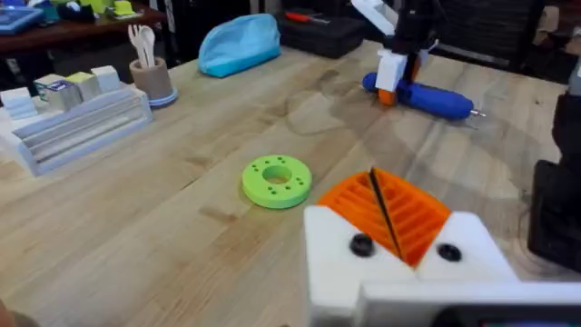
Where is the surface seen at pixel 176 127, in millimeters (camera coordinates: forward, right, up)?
(535, -180, 63)

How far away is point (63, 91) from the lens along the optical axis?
1.472ft

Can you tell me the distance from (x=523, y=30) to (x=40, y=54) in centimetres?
192.8

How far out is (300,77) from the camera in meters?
0.715

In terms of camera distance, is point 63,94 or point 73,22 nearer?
point 63,94

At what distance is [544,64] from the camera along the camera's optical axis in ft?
4.813

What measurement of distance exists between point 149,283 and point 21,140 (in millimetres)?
257

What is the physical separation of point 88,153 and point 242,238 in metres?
0.279

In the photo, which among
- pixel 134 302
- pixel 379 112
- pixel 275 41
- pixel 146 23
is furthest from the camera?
pixel 146 23

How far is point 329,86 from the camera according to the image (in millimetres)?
684

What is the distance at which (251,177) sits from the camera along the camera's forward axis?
0.415 metres

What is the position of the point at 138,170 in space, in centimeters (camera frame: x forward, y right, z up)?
(44.6, -20.2, -0.5)

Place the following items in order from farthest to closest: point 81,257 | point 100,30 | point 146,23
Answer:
1. point 146,23
2. point 100,30
3. point 81,257

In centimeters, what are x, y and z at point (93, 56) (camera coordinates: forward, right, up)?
(285.0, -167.3, 94.8)

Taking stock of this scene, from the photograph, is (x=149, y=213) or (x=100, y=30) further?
(x=100, y=30)

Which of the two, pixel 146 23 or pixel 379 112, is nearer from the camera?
pixel 379 112

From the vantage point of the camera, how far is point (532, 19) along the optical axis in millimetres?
1359

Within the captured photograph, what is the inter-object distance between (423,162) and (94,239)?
43.7 cm

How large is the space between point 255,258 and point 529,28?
1613 millimetres

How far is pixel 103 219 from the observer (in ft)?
1.231

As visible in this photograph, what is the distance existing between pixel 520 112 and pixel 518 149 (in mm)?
150

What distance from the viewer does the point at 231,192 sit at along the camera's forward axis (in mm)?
420

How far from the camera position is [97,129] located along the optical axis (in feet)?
1.604
